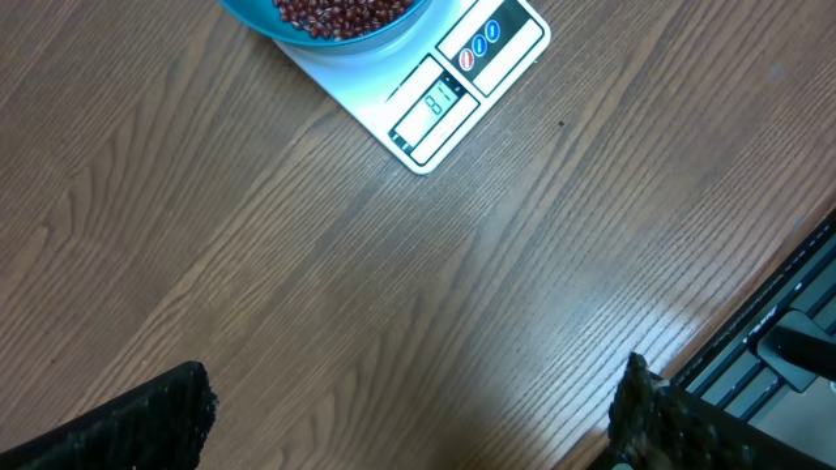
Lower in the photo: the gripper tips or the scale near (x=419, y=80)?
the gripper tips

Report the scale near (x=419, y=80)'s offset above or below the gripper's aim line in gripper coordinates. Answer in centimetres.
up: 3.6 centimetres

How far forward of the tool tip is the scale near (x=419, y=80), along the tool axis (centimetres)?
around 27.5 centimetres

